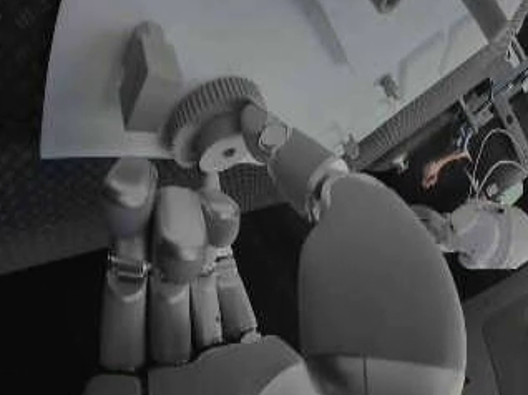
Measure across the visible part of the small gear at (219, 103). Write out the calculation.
Actual span ≈ 4.6 cm
Edge pixels: (171, 148), (245, 79)
Span in pixels = √((245 − 171)² + (148 − 79)²) = 101 px
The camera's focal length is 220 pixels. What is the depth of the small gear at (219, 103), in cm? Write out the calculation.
Depth = focal length × actual span / span in pixels = 220 × 4.6 / 101 = 10.0 cm
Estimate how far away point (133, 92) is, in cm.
5.6
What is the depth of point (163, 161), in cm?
14.3
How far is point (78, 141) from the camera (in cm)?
8.3
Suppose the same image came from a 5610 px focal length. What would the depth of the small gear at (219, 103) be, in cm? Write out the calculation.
Depth = focal length × actual span / span in pixels = 5610 × 4.6 / 101 = 255.5 cm
